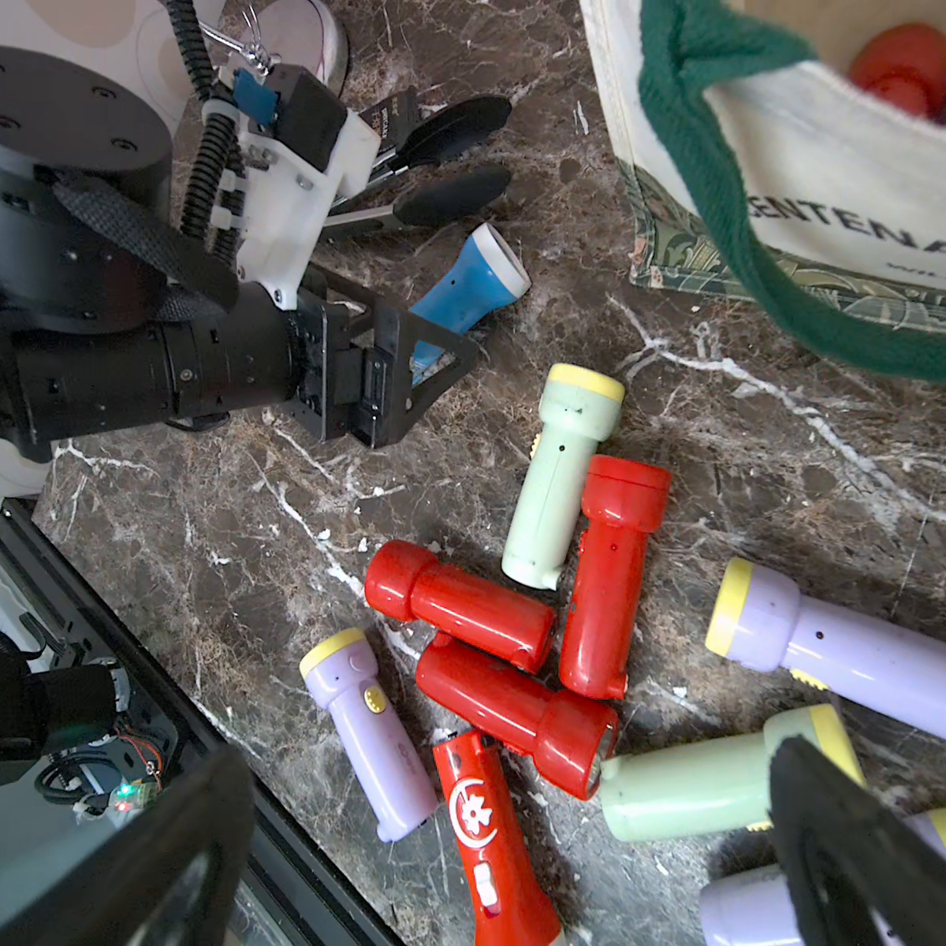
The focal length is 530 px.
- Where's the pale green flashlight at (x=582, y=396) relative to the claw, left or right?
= right
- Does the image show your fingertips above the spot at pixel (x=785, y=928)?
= yes
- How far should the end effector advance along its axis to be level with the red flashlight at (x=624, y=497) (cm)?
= 18.1
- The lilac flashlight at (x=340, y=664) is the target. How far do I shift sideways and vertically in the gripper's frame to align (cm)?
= 11.1 to the left, then 17.1 down
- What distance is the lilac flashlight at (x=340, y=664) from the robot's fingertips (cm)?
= 27.9
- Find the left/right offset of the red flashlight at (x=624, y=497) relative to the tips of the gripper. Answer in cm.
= 5.9 to the right
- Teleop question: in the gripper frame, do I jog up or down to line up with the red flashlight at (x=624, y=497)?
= down
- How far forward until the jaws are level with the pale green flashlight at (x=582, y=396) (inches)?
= 8.5
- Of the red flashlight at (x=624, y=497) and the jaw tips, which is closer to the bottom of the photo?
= the jaw tips
